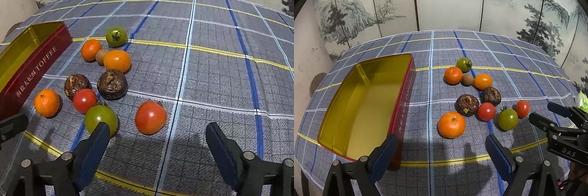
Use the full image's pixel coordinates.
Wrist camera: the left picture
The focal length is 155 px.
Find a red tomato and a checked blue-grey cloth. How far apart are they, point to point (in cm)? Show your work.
Red tomato: at (151, 117), depth: about 14.7 cm
Checked blue-grey cloth: at (222, 75), depth: about 21.0 cm
Offset across the image: about 10.8 cm
Depth offset = 21.0 - 14.7 = 6.3 cm
Straight-line distance = sqrt(offset across the image^2 + depth offset^2) = sqrt(10.8^2 + 6.3^2) = 12.5 cm
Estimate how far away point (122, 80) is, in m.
0.19
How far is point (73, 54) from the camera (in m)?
0.27
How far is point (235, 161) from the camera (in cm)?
6.6
